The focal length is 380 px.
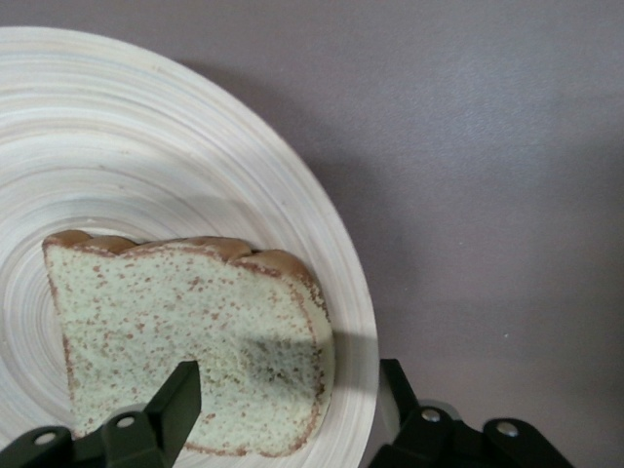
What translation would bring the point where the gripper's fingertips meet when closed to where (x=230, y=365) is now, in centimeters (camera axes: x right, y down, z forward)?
(-2.8, 0.1, 1.2)

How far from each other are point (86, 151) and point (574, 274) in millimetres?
259

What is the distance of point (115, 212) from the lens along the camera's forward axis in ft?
0.631

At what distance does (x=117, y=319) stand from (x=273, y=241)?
0.279 ft

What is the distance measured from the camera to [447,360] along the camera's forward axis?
0.217 meters

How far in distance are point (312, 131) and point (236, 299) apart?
0.308 ft

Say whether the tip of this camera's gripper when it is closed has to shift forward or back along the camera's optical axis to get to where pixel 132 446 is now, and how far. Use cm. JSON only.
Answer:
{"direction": "back", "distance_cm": 6.7}

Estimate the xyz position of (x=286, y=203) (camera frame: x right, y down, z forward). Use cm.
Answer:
(-1.2, -1.4, 16.6)

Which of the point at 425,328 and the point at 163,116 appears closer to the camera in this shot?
the point at 163,116

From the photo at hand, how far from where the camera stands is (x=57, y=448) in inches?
3.85

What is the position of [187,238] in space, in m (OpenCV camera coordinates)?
(-0.062, 0.001, 0.185)

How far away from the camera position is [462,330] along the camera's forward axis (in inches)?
8.39

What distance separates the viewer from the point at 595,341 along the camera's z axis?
210 millimetres

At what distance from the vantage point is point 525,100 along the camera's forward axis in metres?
0.186

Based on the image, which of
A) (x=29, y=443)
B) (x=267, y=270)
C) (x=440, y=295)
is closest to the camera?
(x=29, y=443)

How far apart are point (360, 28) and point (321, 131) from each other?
52mm

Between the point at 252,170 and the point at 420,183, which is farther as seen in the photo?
the point at 420,183

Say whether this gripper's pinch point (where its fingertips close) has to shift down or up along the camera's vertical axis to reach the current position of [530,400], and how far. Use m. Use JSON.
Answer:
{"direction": "down", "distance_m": 0.037}

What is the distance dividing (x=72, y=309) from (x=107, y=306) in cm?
2.0

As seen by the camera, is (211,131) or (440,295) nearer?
(211,131)

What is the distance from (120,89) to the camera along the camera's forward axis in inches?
6.36

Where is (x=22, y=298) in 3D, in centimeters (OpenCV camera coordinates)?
(-16.4, 3.6, 21.0)

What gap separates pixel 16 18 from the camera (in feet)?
0.640

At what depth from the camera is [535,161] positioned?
0.629 ft

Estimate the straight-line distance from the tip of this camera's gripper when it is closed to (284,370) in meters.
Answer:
0.008

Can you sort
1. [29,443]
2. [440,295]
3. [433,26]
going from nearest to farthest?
[29,443] < [433,26] < [440,295]

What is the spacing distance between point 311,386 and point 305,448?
0.043m
